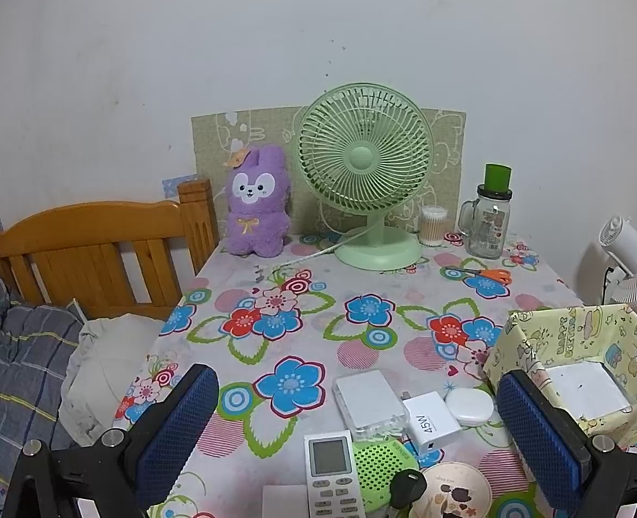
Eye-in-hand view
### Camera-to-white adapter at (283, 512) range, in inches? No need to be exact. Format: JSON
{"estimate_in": 8}

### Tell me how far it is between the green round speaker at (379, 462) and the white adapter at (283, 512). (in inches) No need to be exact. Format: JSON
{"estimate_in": 4}

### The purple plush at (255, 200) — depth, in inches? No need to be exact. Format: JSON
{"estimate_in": 25}

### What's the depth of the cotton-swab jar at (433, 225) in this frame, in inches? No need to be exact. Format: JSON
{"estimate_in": 26}

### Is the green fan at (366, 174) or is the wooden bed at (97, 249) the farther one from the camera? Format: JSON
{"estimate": "wooden bed"}

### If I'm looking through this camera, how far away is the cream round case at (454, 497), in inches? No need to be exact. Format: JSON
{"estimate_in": 9}

